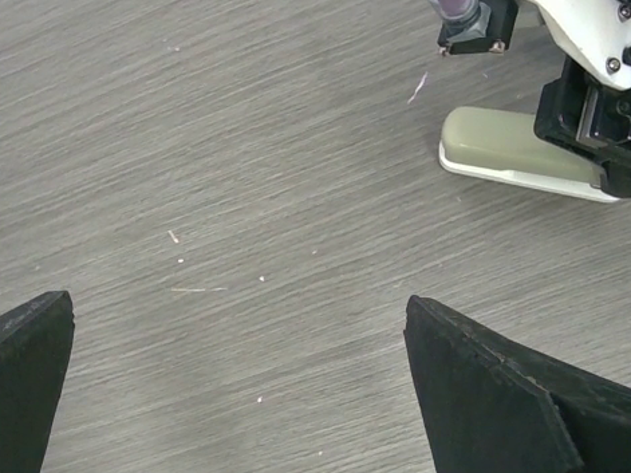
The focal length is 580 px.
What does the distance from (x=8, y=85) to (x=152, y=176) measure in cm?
15.4

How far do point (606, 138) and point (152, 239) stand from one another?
0.880ft

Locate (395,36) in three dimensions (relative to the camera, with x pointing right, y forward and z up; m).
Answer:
(0.053, 0.398, 0.135)

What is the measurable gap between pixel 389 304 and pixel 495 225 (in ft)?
0.255

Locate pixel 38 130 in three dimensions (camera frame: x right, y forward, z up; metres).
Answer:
(-0.208, 0.413, 0.080)

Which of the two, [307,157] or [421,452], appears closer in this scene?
[421,452]

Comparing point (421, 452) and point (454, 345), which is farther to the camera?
point (421, 452)

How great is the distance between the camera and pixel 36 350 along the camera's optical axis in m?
0.117

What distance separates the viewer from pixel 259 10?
41.8 centimetres

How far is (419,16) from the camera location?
400mm

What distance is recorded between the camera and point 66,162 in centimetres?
40.2

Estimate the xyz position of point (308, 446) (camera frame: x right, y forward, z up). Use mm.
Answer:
(-5, 330, -119)

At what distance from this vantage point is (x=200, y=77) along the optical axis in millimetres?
408

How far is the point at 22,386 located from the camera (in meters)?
0.109

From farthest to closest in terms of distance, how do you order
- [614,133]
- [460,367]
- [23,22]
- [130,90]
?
[23,22]
[130,90]
[614,133]
[460,367]

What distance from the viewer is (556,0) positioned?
19.6cm

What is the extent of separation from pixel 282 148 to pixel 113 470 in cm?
22.9

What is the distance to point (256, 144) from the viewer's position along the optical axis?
1.273ft

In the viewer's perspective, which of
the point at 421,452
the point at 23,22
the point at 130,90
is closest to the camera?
the point at 421,452

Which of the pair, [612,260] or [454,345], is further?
[612,260]

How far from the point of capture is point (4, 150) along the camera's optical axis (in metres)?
0.412

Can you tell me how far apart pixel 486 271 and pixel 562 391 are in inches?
10.52

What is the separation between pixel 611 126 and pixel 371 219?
16.7 centimetres
